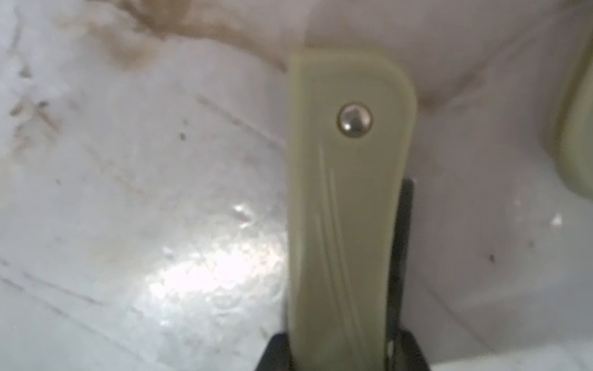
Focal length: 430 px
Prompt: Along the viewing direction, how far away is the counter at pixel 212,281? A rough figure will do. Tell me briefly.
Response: 102 mm or so.

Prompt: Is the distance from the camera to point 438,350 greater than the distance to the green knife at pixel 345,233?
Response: yes

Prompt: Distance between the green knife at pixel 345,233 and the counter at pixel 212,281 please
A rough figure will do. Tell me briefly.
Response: Roughly 37 mm in a straight line.

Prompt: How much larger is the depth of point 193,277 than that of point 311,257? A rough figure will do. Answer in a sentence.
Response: Point 193,277 is farther by 21 mm.

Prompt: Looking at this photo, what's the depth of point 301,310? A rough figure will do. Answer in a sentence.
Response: The camera is 86 mm from point 301,310.

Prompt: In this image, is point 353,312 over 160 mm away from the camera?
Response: no

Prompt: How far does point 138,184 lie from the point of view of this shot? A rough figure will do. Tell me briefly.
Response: 95 mm, roughly.

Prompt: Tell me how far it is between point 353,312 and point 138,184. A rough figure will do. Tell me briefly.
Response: 50 mm

